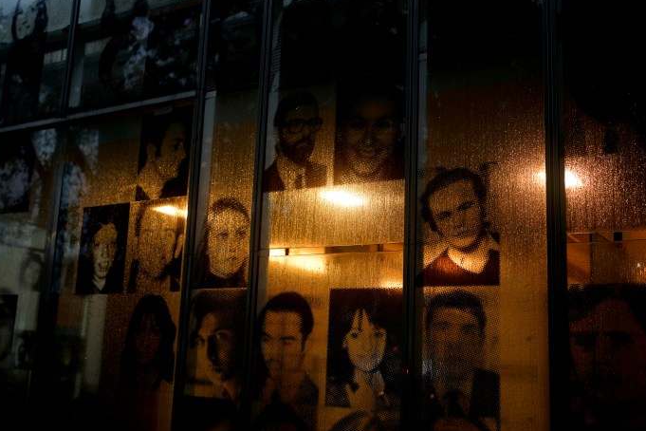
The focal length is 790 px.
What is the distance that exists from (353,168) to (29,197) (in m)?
3.53

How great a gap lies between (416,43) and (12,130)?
444cm

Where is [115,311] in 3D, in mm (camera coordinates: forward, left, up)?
(6978, 1850, -857)

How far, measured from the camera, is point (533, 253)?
5417mm

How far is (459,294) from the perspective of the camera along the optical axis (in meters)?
5.61

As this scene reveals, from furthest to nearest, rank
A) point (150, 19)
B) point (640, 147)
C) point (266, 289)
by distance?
point (150, 19) > point (266, 289) > point (640, 147)

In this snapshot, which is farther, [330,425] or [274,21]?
[274,21]

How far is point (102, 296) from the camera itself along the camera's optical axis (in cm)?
709

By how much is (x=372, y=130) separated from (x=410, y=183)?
587 mm

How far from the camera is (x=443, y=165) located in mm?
5878

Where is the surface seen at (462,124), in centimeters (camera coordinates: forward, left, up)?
(592, -104, 68)

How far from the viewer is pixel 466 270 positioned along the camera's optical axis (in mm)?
5604

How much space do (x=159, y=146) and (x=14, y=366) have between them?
8.29 ft

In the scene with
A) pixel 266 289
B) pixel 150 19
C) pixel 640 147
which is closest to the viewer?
pixel 640 147

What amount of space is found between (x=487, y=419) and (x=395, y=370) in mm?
734

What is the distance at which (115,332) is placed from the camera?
6.93 meters

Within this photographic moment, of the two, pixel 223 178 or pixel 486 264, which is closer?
pixel 486 264

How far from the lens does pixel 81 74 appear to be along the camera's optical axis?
308 inches

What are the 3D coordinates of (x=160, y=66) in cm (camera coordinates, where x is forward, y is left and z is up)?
(736, 153, 140)

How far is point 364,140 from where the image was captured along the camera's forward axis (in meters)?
6.23

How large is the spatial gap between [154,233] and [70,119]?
5.62 ft

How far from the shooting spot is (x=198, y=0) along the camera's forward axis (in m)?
7.37

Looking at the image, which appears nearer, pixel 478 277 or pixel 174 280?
pixel 478 277
